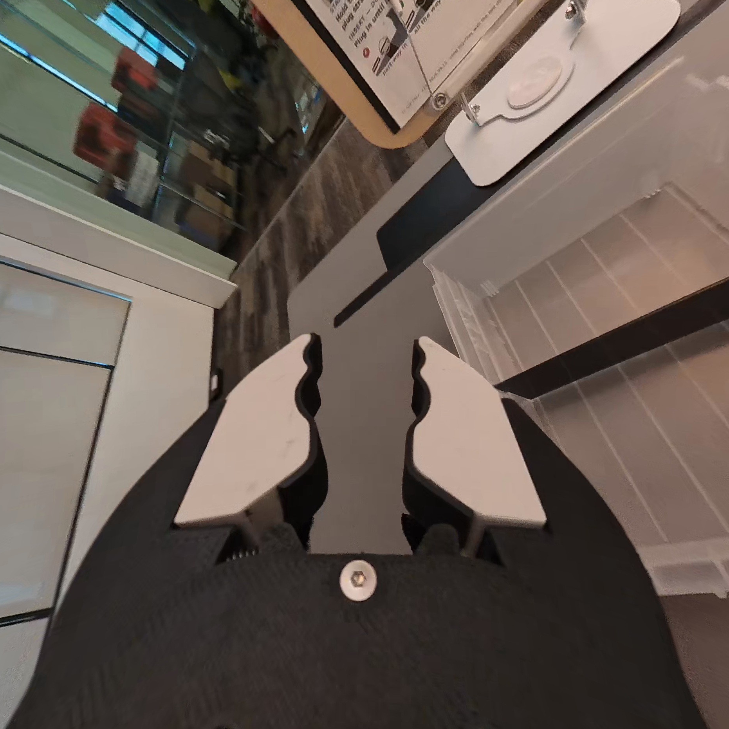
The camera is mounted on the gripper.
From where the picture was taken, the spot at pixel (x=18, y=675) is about 155.1 cm away.
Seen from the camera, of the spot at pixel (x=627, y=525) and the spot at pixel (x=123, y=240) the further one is the spot at pixel (x=123, y=240).
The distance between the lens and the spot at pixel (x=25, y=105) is 307.4 cm.
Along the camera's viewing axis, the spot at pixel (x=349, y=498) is 44.6 cm out.
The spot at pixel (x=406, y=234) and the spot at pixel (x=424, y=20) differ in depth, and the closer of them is the spot at pixel (x=424, y=20).
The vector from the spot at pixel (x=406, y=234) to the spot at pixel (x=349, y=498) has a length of 40.7 cm.
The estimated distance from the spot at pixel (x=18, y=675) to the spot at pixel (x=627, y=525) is 265.6 cm.
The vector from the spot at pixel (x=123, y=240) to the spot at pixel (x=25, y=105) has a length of 205.3 cm.
